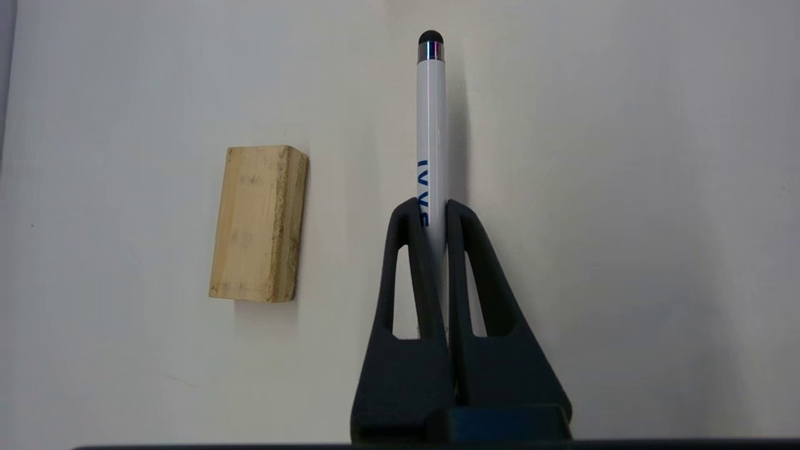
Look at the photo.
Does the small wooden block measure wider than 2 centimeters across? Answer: Yes.
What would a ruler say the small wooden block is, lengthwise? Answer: 6 centimeters.
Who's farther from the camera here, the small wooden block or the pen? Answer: The small wooden block.
